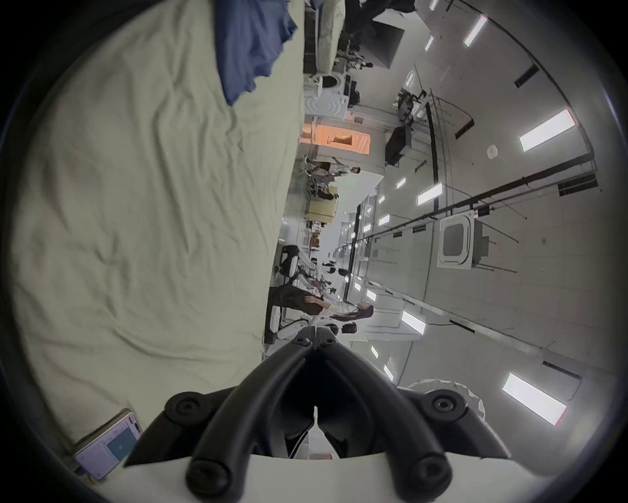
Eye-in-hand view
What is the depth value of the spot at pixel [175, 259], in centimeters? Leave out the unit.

24.9

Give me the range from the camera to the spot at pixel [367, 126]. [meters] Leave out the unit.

6.898

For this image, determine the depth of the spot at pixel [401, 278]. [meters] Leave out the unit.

8.084

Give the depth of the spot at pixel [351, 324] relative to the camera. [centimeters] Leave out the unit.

276.8

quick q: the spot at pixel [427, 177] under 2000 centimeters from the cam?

yes

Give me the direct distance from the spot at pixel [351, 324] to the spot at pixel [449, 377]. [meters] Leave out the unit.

4.481

